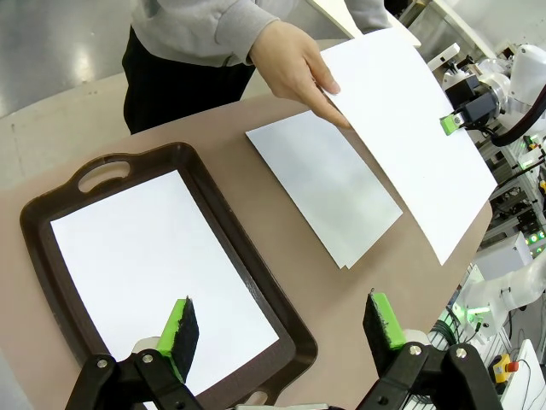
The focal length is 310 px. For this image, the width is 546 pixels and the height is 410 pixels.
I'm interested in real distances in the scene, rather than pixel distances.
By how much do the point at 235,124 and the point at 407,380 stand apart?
1.733 feet

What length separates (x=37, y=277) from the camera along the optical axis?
299mm

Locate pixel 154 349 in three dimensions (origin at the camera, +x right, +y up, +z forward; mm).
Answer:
(-40, -49, 93)

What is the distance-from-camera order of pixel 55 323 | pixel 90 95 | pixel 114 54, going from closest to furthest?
1. pixel 55 323
2. pixel 90 95
3. pixel 114 54

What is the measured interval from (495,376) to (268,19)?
1.153 metres

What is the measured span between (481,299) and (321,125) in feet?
2.250

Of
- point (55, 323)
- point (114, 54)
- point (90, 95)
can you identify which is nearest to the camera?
point (55, 323)

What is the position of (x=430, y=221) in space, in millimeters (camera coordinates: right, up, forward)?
(203, -19, 356)

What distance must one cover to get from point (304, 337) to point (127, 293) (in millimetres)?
252

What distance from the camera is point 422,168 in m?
0.364

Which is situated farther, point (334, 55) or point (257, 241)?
point (257, 241)

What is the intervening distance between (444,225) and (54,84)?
1.918m

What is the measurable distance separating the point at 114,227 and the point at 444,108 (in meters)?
0.510

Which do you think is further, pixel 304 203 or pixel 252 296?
pixel 304 203

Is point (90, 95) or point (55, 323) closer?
point (55, 323)

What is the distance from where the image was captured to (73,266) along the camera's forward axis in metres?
0.343

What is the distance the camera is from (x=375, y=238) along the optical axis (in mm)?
569

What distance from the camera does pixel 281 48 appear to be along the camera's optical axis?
32.0 centimetres

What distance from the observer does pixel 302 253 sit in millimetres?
494

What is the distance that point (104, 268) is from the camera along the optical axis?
0.360m

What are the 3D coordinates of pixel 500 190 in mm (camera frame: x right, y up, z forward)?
(1622, 118, 1754)

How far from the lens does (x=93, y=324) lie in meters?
0.325

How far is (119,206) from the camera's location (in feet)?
1.321
